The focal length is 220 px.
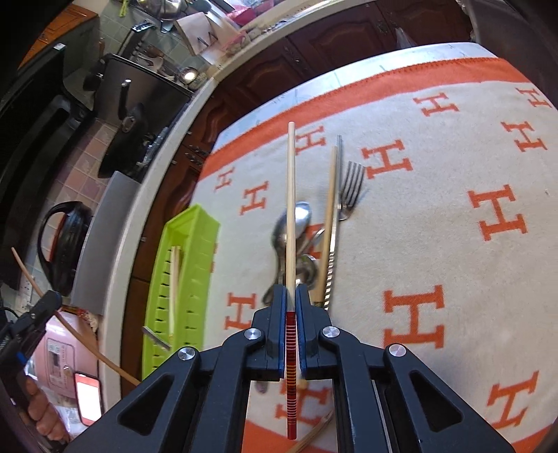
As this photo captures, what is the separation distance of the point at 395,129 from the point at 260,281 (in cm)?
22.3

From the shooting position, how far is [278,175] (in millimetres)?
274

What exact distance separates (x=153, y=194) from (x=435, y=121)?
0.57 metres

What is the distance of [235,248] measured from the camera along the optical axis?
0.27 m

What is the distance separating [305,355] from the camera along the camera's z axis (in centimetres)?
7.0

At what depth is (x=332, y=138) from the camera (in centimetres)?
24.2

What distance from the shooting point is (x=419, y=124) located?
175 mm

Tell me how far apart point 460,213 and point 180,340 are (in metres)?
0.31

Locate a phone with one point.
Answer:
(87, 397)

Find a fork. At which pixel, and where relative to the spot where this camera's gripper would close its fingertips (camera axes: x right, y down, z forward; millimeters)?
(351,187), offset (59, -87, 69)

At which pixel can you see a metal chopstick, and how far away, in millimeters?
(335, 225), 187 millimeters

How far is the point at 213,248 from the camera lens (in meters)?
0.29

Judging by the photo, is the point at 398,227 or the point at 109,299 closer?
the point at 398,227

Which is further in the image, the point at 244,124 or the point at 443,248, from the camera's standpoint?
the point at 244,124

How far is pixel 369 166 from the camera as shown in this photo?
196 mm

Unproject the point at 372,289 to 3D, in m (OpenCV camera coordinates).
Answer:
(0.065, 0.039, 0.153)

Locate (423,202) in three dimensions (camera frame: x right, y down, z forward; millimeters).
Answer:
(112, -31, 151)

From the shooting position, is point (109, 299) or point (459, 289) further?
point (109, 299)

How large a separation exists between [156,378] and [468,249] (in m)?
0.19

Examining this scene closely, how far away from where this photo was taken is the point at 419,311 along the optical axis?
12.6 cm
